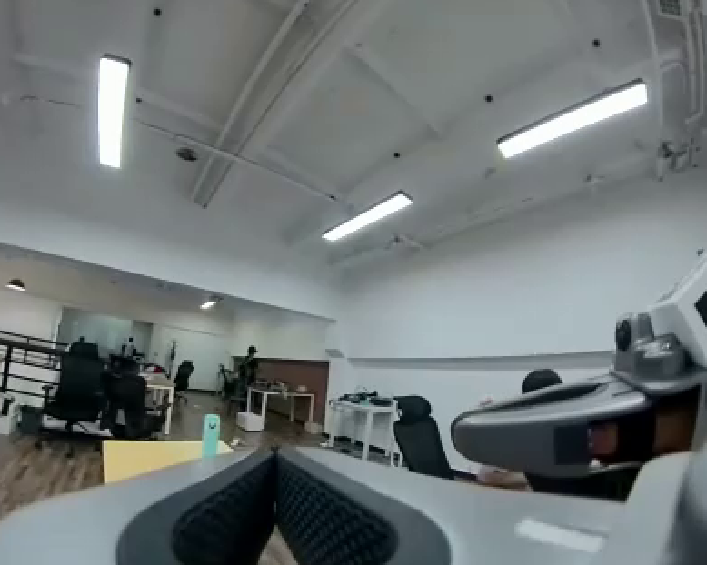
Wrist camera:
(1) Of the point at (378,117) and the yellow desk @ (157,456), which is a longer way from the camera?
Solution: point at (378,117)
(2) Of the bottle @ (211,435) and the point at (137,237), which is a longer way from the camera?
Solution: point at (137,237)
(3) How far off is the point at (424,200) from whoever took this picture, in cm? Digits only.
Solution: 362.8
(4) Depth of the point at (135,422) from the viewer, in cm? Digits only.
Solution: 179.5
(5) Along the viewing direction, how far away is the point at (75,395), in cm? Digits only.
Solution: 178.0
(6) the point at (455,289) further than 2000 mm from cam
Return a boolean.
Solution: True
